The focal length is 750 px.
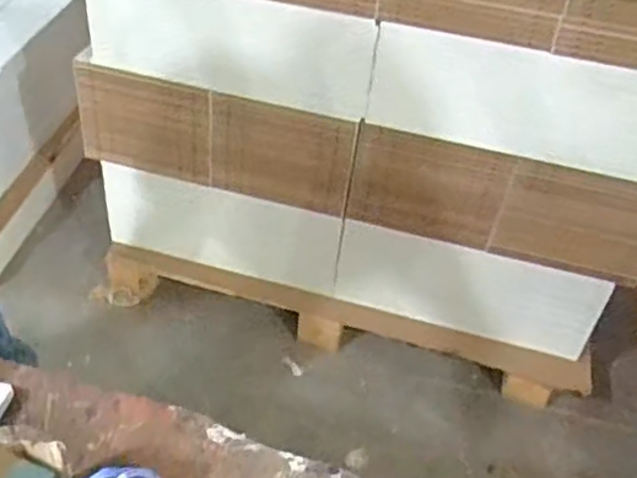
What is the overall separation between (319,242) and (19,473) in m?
1.273

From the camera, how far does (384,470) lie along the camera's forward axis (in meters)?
1.598

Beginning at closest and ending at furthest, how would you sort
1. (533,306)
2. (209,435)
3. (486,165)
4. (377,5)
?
(209,435), (377,5), (486,165), (533,306)

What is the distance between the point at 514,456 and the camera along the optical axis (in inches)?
61.79

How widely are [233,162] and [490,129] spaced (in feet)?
1.777

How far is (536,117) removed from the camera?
1.339 m

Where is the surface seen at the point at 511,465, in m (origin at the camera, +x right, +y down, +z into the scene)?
(0.403, 0.472, 1.559)

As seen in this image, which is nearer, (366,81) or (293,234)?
(366,81)

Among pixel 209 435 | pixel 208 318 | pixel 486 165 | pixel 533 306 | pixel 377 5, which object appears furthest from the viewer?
pixel 208 318

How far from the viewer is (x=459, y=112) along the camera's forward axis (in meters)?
1.381

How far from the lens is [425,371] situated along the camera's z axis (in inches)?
63.86

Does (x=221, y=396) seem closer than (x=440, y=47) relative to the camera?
No

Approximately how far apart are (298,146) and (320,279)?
35.0 cm

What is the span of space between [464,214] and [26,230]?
3.833 ft

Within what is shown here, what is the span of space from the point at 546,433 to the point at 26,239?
1387mm

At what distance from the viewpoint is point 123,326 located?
6.057 ft

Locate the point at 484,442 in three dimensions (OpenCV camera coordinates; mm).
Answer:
(351, 432, 1579)

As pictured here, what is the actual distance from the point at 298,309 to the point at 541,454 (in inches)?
24.60

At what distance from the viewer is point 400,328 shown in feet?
5.647

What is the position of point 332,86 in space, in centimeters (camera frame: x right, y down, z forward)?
(2.6, -29.0, 143.1)

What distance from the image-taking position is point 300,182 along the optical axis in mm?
1585

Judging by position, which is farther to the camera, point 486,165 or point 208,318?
point 208,318

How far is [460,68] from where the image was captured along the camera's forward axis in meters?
1.324
